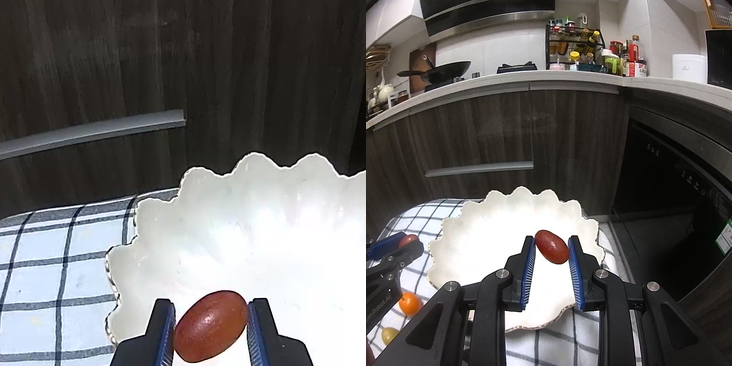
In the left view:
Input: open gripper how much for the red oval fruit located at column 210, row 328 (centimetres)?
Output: 1.8 cm
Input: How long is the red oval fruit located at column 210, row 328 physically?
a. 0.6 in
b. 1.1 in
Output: b.
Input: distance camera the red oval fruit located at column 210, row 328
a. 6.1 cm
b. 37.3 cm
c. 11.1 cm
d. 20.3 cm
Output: c.
